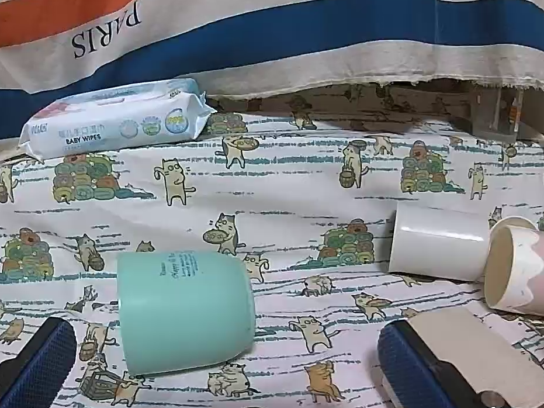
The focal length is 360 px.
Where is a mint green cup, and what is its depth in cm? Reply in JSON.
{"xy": [185, 305], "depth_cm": 22.1}
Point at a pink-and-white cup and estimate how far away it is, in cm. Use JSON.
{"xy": [519, 279], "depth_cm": 23.3}
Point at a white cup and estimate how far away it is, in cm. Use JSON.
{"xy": [432, 241], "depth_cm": 33.0}
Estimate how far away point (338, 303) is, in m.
0.33
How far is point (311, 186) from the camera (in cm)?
38.7
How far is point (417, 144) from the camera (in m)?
0.38
